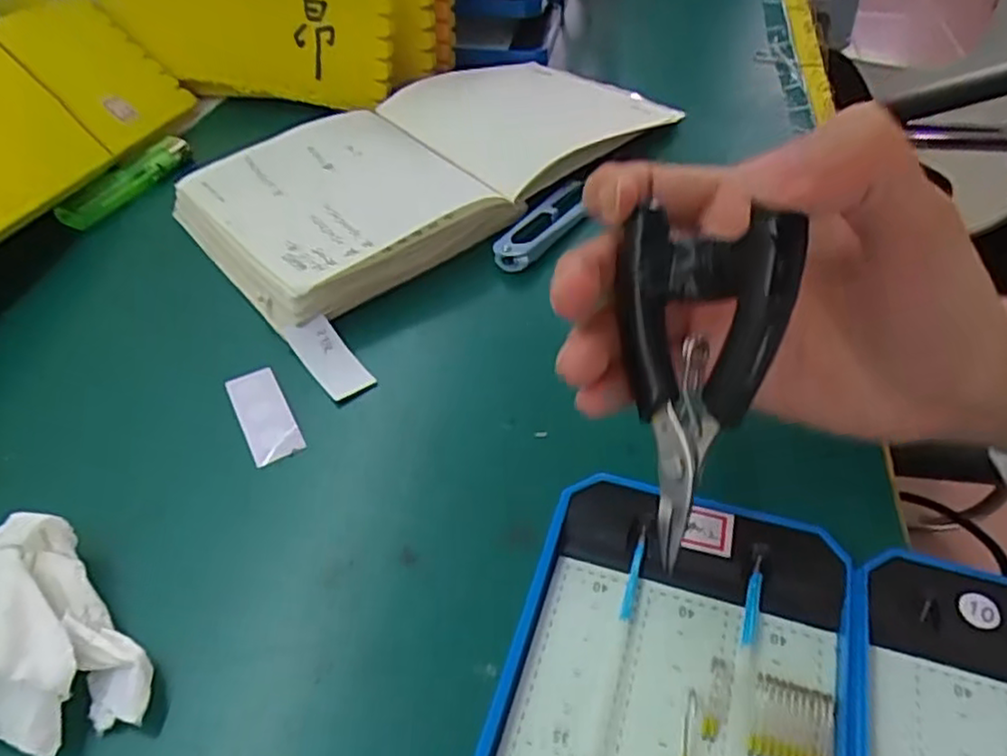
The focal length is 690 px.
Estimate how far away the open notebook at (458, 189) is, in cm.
36.4
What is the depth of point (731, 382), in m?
0.178
